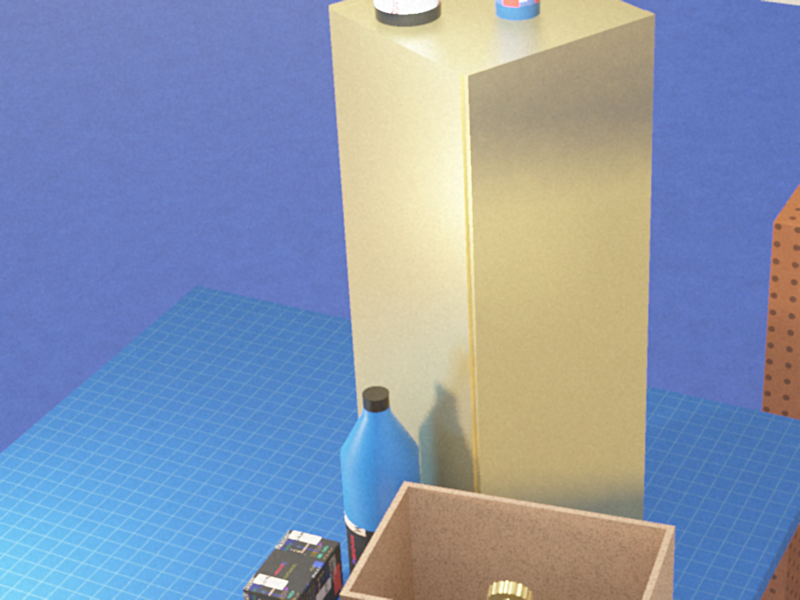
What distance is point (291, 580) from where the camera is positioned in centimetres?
208.9

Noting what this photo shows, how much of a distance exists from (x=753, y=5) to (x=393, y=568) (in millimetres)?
4566

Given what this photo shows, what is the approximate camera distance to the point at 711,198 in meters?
4.974

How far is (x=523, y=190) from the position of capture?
6.084 ft

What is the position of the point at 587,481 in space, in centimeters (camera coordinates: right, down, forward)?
(21.6, 21.0, 209.8)

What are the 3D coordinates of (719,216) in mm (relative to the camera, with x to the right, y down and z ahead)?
(858, -224, 4882)

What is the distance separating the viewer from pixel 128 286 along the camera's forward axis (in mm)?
4708

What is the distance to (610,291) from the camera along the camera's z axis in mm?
1992

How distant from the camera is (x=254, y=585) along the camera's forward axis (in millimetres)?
2084

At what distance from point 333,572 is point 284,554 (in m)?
0.063

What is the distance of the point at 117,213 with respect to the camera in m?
5.070

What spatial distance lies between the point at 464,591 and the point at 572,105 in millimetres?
566

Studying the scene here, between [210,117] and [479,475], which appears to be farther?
[210,117]

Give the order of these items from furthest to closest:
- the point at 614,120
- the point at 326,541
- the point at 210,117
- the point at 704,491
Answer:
the point at 210,117, the point at 704,491, the point at 326,541, the point at 614,120

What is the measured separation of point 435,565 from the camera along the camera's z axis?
203.0 cm

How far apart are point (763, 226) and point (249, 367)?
2.506 metres

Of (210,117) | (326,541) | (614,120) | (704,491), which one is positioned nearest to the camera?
(614,120)

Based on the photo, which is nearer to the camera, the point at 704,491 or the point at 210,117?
the point at 704,491

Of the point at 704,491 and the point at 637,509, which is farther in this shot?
the point at 704,491

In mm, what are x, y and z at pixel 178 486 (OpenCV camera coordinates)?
(-291, 245, 2386)

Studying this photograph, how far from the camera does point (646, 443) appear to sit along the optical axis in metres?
2.419

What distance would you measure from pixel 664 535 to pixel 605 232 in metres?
0.327

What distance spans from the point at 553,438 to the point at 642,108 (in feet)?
1.269
